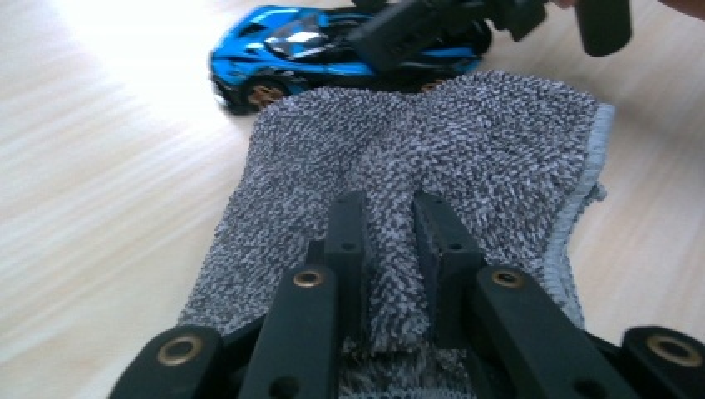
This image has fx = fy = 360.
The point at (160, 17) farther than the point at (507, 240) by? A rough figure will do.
Approx. 160 mm

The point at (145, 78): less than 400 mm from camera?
Yes

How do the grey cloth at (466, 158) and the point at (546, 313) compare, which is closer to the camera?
The point at (546, 313)

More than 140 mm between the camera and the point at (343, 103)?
No

